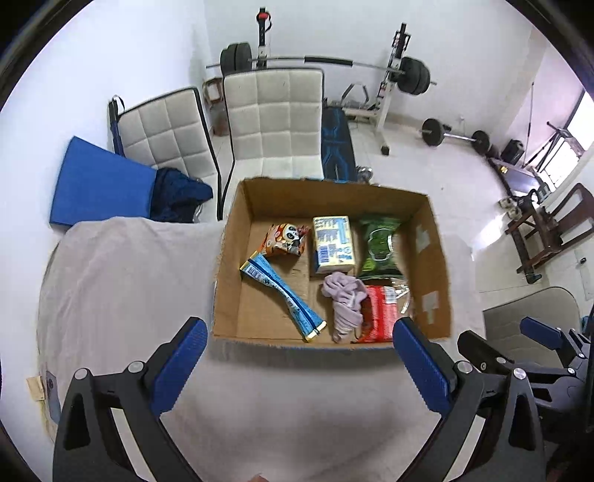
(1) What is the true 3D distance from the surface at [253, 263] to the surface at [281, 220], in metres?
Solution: 0.110 metres
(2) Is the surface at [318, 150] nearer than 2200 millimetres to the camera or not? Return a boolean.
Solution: true
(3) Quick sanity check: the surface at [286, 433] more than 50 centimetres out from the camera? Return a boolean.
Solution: false
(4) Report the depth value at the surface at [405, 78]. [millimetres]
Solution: 1116 millimetres
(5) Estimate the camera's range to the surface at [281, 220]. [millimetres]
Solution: 427 millimetres
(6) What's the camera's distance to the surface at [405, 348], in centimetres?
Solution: 9.4 centimetres
